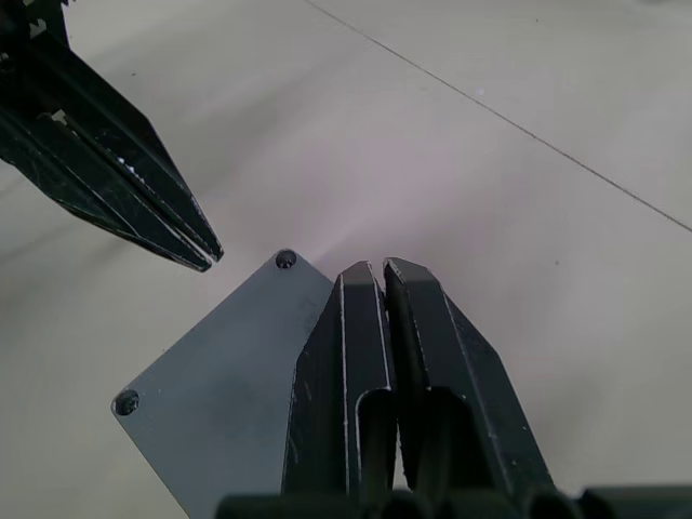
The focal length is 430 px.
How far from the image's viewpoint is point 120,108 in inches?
4.74

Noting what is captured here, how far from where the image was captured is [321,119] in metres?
0.277

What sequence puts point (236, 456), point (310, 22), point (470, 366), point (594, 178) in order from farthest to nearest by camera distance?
point (310, 22) > point (594, 178) > point (236, 456) > point (470, 366)

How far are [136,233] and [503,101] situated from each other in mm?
245

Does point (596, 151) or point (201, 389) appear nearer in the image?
point (201, 389)

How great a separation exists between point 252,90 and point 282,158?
0.253 feet

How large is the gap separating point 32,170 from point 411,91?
23.4 centimetres

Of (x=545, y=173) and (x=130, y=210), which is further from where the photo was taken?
(x=545, y=173)

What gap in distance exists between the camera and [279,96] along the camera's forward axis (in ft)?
0.964

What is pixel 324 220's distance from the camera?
23.0 centimetres

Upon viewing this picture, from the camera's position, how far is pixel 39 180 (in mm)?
112

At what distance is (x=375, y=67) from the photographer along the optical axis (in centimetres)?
30.4

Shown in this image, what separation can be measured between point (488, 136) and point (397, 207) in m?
0.078

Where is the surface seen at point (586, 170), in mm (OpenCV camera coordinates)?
(134, -48, 232)

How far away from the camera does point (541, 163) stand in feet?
0.783

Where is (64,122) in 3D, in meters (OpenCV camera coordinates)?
(-0.081, -0.039, 0.119)

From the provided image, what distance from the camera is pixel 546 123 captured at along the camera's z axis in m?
0.258

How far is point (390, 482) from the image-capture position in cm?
6.3

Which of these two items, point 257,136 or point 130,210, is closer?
point 130,210

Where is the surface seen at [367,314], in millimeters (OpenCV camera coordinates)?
(4, 10, 71)

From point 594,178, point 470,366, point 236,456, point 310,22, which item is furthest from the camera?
point 310,22

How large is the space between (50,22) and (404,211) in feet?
0.544

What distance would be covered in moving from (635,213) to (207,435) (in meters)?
0.222
